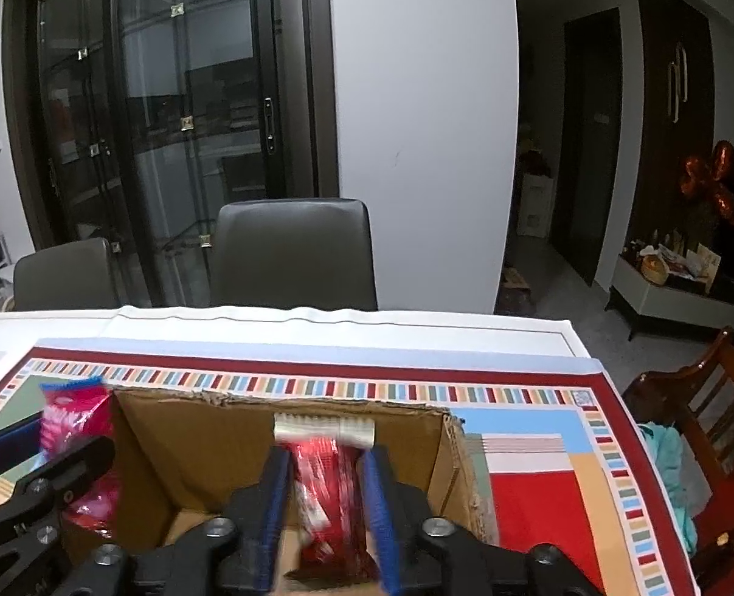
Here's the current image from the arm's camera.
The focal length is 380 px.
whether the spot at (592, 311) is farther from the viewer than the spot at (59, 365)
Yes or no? yes
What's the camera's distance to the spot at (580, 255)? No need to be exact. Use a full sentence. The spot at (580, 255) appears at a camera distance of 2631 mm.
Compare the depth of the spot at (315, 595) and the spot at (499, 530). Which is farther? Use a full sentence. In this photo, of the spot at (315, 595) and the spot at (499, 530), the more distant one is the spot at (499, 530).
